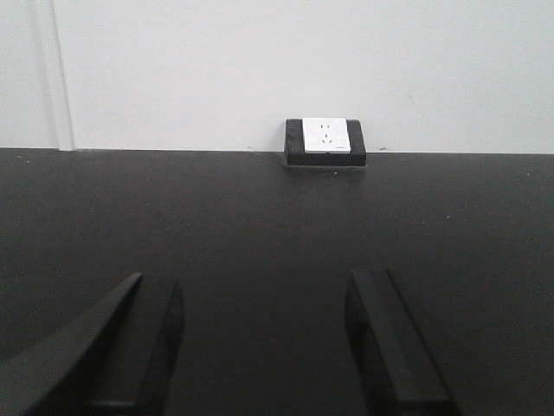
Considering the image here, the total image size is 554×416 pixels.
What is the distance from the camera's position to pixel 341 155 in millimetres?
780

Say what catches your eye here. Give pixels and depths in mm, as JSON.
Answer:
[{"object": "white wall", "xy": [260, 69], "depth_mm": 802}]

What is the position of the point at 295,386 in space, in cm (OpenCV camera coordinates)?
(2.2, 14.6, 32.1)

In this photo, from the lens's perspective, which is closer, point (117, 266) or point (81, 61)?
point (117, 266)

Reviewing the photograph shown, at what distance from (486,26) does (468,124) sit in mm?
183

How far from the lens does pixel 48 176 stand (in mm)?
715

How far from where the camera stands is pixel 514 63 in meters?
0.811

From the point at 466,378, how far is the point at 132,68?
0.813 meters

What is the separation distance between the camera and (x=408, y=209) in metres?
0.619

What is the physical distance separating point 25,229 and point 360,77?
24.10 inches

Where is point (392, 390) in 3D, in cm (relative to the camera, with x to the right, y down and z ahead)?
(2.3, 3.6, 7.8)

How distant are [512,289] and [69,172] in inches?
26.22

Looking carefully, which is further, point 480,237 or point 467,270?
point 480,237

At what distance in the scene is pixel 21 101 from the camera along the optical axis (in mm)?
812

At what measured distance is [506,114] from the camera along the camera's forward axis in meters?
0.851

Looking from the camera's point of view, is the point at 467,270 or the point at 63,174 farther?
the point at 63,174

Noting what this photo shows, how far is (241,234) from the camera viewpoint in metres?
0.537

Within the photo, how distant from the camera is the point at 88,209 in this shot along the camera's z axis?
23.49 inches
